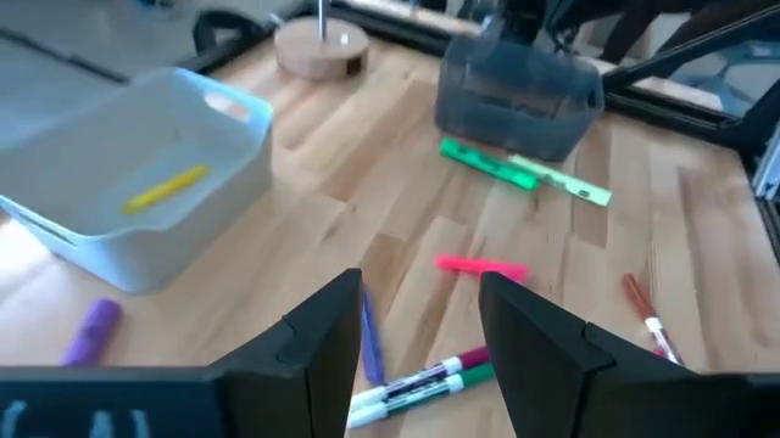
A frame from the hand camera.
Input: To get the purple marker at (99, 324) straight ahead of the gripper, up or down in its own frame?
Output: Down.
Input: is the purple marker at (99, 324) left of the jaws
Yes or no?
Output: Yes.
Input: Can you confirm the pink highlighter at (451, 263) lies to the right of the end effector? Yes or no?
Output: Yes.
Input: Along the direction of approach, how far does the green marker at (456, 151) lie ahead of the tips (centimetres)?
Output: 37.7 centimetres.
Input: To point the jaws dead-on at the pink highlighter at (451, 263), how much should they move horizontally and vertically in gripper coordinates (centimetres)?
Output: 4.3 centimetres right, 10.5 centimetres down.
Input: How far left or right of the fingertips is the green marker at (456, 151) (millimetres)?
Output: 64 millimetres right.
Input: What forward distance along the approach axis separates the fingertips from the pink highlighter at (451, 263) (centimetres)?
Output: 23.5 centimetres.
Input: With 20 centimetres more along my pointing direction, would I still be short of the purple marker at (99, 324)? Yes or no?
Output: No.
